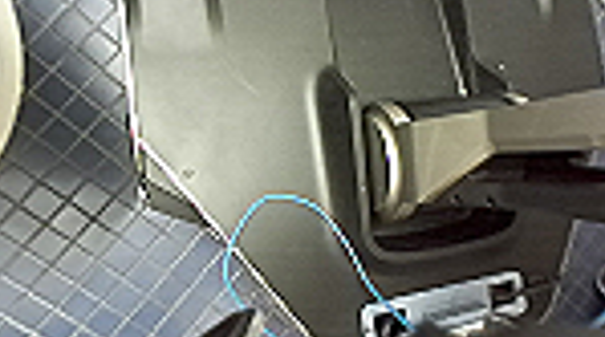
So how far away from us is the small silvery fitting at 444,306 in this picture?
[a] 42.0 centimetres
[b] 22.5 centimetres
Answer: a
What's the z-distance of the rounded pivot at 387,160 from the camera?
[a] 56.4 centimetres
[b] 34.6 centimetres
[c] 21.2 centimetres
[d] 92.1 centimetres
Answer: b
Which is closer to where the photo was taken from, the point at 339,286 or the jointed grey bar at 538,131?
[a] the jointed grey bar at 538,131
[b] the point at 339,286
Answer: a
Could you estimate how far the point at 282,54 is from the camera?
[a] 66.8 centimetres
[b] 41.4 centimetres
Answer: b
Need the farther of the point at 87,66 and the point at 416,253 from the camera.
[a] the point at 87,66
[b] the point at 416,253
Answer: a
